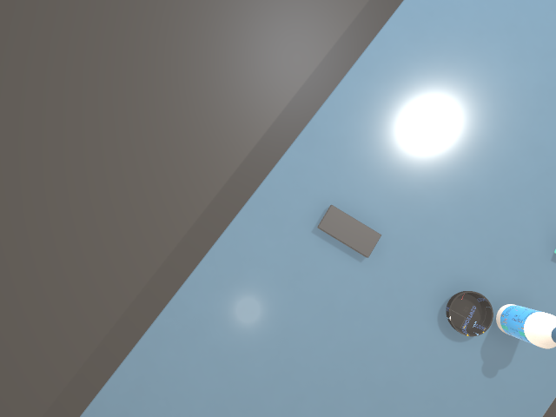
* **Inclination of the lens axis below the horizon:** 85°
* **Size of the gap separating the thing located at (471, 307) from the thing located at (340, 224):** 18.3 cm
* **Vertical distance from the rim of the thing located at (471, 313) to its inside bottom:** 2.7 cm
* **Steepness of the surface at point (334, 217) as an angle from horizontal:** 0°
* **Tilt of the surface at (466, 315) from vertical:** 90°
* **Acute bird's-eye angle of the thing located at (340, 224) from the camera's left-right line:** 31°
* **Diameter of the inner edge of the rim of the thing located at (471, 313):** 8.2 cm
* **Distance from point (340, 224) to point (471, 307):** 31.9 cm
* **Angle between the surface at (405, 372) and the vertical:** 90°
